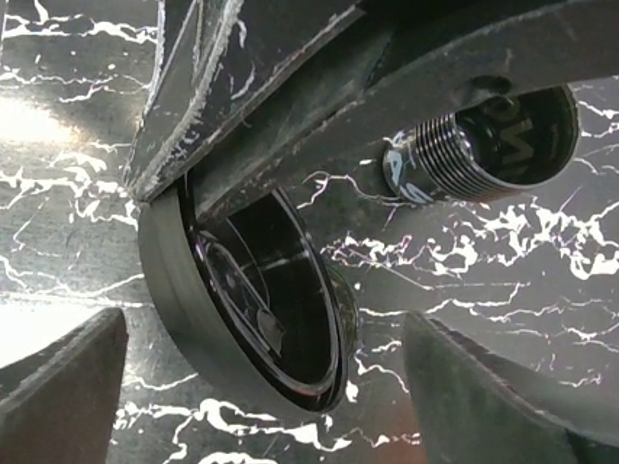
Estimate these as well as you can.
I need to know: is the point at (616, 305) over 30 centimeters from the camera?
Yes
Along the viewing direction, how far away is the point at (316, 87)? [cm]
Looks like 10.7 centimeters.
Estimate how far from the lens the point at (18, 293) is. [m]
Looks like 0.395 meters.
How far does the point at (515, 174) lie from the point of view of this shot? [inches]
I'd estimate 15.5 inches.
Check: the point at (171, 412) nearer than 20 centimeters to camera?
No
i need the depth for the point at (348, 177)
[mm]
I'd estimate 471 millimeters.
